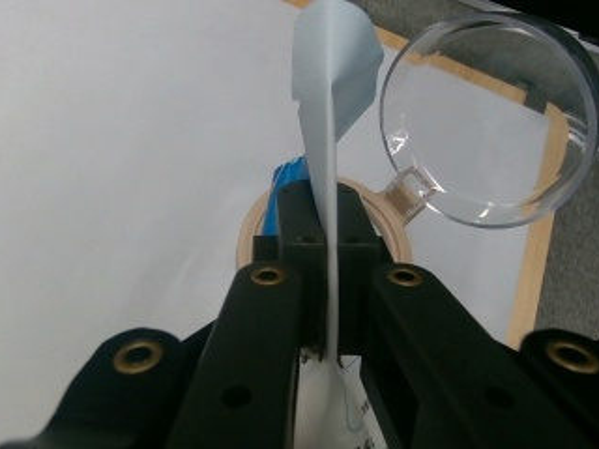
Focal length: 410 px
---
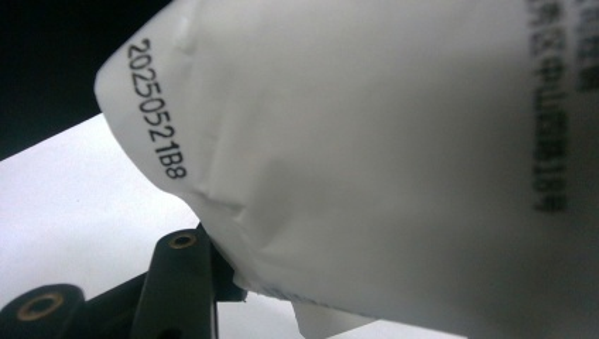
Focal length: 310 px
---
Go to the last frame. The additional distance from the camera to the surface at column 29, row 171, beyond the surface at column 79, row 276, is 8.5 cm.
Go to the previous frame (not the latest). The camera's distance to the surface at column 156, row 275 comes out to 25.9 cm.
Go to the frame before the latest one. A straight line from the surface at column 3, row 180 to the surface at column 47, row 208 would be 3.8 cm long.
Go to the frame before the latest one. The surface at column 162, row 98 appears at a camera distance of 30.8 cm.
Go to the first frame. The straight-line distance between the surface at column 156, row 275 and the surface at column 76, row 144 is 11.4 cm.
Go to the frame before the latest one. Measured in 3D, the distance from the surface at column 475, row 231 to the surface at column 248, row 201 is 17.1 cm.
